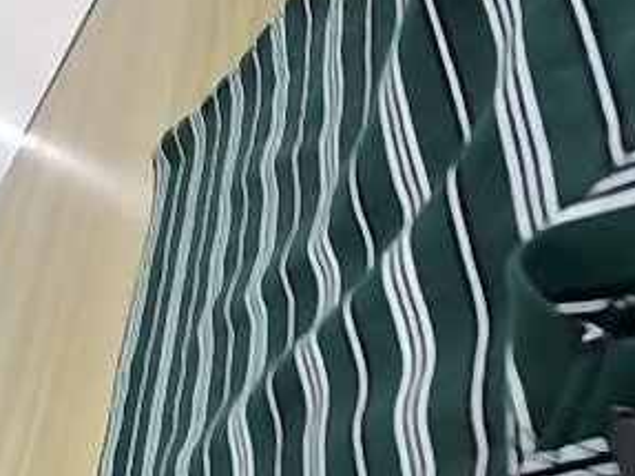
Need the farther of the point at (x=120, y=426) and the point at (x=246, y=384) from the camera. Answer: point at (x=120, y=426)
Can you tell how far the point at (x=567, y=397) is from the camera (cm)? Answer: 10.3
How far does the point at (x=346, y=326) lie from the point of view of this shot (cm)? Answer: 20.3
